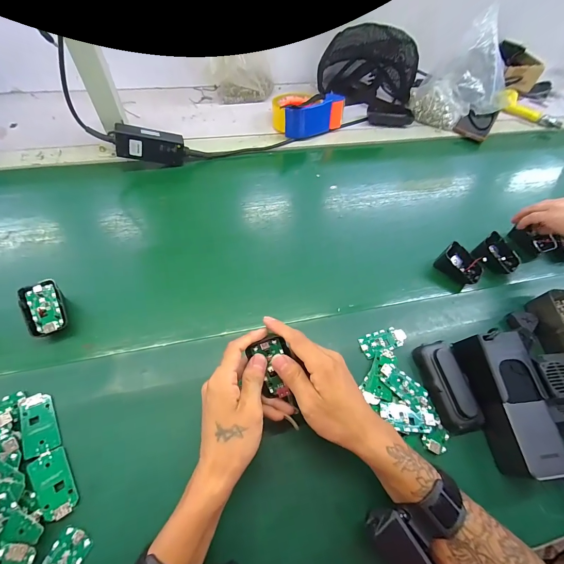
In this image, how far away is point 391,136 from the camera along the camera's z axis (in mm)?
699

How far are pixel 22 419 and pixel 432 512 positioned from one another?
0.426 m

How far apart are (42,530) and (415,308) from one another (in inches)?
19.64

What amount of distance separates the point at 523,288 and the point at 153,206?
695mm

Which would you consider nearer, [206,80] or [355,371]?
[355,371]

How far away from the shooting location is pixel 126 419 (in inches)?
13.28

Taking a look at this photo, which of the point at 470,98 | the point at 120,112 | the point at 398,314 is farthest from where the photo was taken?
the point at 470,98

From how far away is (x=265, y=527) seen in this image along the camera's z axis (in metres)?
0.293

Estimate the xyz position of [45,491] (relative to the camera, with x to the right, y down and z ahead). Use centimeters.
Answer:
(-23.6, 20.8, 29.2)

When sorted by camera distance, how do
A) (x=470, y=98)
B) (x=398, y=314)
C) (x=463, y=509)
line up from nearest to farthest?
(x=463, y=509) → (x=398, y=314) → (x=470, y=98)

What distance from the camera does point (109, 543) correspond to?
28.6 cm

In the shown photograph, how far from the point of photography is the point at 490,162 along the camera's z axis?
0.763 meters

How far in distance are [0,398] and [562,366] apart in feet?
2.170

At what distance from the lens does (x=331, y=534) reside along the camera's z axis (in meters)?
0.294

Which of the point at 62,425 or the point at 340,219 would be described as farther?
the point at 340,219

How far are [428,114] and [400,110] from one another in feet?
0.224

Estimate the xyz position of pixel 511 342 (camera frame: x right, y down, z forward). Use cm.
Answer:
(28.6, 7.5, 36.5)

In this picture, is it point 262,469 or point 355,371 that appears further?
point 355,371

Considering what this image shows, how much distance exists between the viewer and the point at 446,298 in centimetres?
45.6

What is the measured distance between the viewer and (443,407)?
14.28 inches

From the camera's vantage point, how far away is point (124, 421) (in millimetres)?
336

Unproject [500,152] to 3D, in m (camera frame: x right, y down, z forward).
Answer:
(0.563, -0.334, 0.754)

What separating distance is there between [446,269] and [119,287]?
53.2 cm
